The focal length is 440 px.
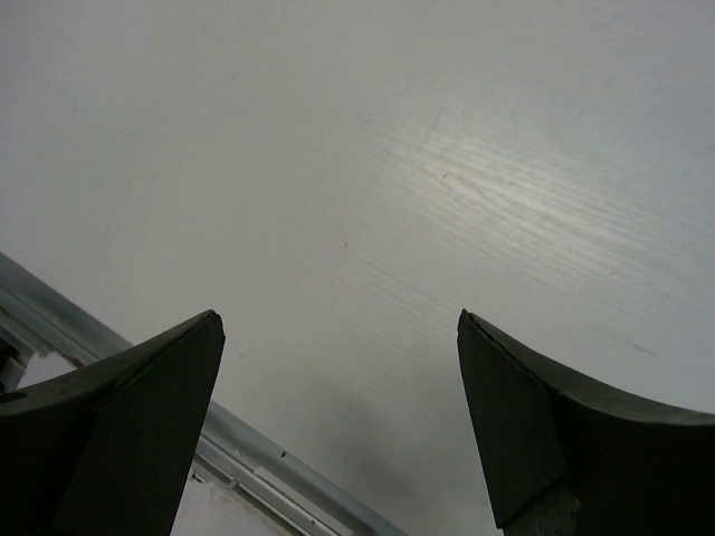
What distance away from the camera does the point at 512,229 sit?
0.801 ft

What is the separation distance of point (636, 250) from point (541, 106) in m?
0.094

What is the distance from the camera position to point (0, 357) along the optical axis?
34.4 cm

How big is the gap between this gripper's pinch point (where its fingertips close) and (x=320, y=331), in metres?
0.126

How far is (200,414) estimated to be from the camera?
0.130 meters

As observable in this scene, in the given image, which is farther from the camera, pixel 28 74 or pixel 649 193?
pixel 28 74

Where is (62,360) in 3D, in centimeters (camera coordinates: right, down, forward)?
(-22.3, 6.4, 32.6)

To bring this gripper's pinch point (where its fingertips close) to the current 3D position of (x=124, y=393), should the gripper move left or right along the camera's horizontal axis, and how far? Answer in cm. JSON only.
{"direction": "left", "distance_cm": 4.1}

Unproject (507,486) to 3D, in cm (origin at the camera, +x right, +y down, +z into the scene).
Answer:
(3.5, 4.9, 10.1)

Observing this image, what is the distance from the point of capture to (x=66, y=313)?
34.1 cm

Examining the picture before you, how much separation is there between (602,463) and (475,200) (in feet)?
0.665

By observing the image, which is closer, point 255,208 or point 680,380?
point 680,380

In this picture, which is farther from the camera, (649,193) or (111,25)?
(111,25)

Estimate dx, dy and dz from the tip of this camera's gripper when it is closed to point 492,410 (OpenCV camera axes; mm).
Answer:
(41, 19, -36)

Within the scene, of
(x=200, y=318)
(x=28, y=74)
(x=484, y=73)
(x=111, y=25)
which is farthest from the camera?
(x=28, y=74)

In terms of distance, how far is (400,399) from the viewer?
25.7cm

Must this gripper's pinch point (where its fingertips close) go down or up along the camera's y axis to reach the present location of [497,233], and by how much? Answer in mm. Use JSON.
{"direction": "up", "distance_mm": 40}

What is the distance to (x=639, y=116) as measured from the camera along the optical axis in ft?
0.752

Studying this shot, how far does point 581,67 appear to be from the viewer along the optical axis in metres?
0.238

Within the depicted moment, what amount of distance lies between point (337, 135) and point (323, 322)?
0.386 feet

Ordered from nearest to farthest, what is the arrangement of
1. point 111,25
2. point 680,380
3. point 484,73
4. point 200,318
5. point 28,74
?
1. point 200,318
2. point 680,380
3. point 484,73
4. point 111,25
5. point 28,74

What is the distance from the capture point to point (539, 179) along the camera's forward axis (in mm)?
242

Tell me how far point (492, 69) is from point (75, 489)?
268 millimetres

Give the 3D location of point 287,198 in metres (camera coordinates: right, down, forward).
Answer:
(-0.045, -0.050, 0.284)

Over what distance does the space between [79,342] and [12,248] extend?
99mm

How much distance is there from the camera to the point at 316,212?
0.277 meters

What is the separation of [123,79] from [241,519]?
324 millimetres
